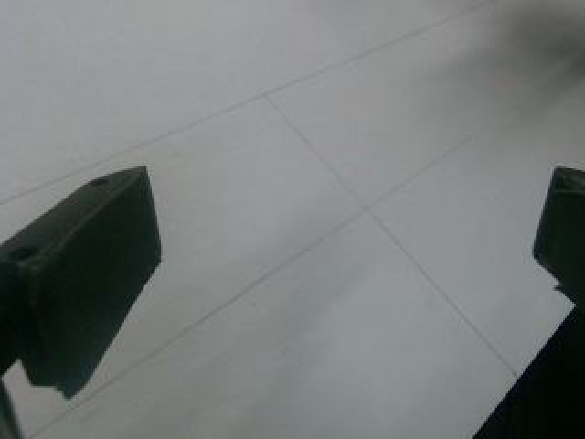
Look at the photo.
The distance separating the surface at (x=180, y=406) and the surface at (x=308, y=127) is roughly 6 inches.
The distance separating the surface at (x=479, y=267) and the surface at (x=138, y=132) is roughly 8 inches.
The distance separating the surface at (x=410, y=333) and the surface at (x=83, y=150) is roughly 7 inches.
